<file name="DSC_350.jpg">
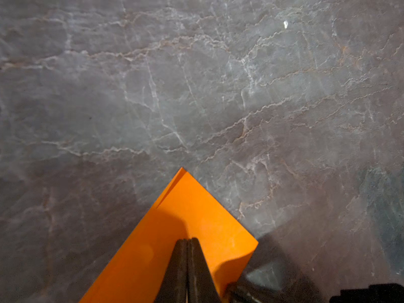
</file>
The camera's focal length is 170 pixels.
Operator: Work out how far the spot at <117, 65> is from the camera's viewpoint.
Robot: ~3.6 inches
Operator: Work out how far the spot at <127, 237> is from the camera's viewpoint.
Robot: ~3.4 inches
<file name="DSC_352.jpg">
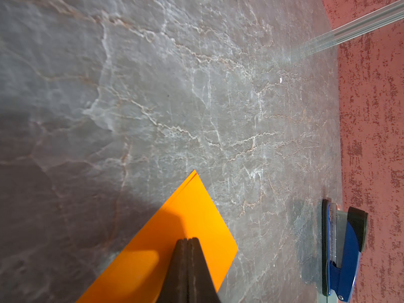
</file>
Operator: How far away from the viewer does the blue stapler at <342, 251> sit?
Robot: ~12.8 inches
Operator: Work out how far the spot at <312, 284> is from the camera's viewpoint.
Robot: ~11.3 inches
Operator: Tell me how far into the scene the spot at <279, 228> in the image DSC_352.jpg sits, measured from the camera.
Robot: ~8.0 inches
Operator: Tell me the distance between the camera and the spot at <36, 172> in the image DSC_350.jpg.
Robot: ~2.8 inches
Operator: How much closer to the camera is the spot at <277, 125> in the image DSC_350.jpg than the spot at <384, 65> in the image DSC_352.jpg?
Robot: 14.6 inches
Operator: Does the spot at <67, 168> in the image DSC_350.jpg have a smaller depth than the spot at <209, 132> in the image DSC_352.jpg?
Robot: yep
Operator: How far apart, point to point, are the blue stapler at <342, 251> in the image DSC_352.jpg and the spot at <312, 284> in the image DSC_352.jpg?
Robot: ~3.5 inches
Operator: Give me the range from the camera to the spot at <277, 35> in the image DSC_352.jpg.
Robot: ~8.8 inches
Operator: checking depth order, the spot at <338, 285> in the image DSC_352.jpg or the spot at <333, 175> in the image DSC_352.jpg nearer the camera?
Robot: the spot at <338, 285> in the image DSC_352.jpg
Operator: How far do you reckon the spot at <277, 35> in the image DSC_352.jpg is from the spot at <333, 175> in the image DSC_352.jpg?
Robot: ~14.8 inches
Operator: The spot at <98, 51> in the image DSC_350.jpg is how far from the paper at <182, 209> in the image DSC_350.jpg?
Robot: ~3.7 inches
